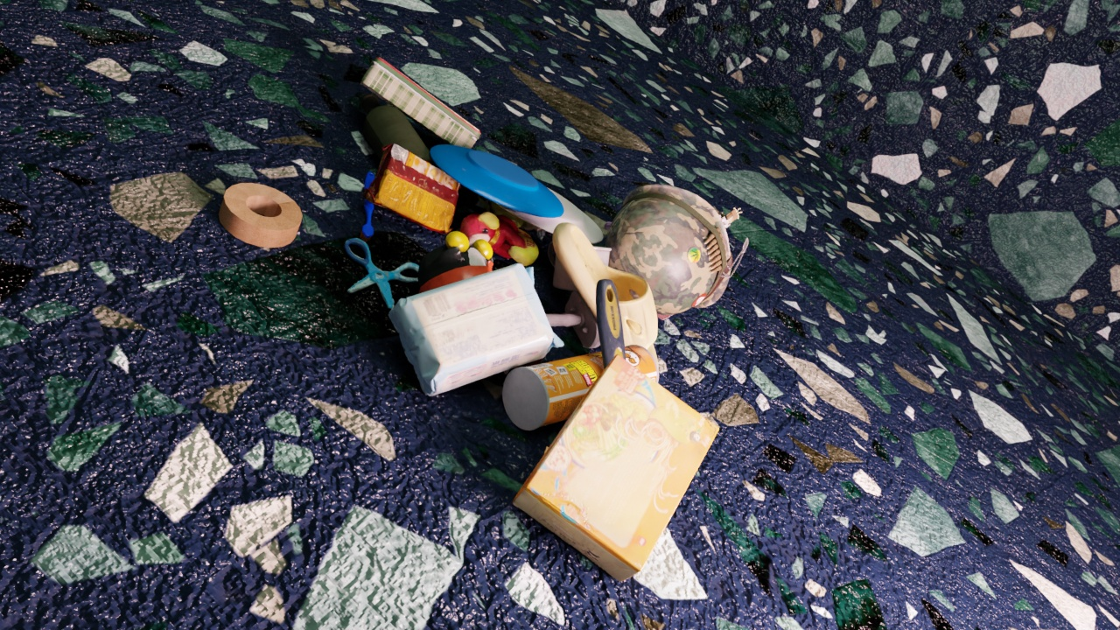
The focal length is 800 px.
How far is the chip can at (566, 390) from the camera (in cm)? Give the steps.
Opposite edges: (503, 403), (657, 373)
Physical size across the line of sight ≈ 19.8 cm
Size in pixels = √((657 − 503)² + (403 − 373)²) = 157 px
Distance from the camera = focal length × physical size / size in pixels = 800 × 19.8 / 157 = 100.9 cm
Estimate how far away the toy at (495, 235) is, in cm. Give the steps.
Opposite edges: (461, 221), (538, 251)
Physical size across the line of sight ≈ 12.5 cm
Size in pixels = √((538 − 461)² + (251 − 221)²) = 83 px
Distance from the camera = focal length × physical size / size in pixels = 800 × 12.5 / 83 = 120.5 cm
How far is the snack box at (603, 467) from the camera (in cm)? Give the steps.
Opposite edges: (676, 396), (570, 545)
Physical size across the line of sight ≈ 20.0 cm
Size in pixels = √((676 − 570)² + (545 − 396)²) = 183 px
Distance from the camera = focal length × physical size / size in pixels = 800 × 20.0 / 183 = 87.4 cm
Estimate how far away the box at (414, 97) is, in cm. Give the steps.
Opposite edges: (368, 68), (475, 142)
Physical size across the line of sight ≈ 21.5 cm
Size in pixels = √((475 − 368)² + (142 − 68)²) = 130 px
Distance from the camera = focal length × physical size / size in pixels = 800 × 21.5 / 130 = 132.3 cm
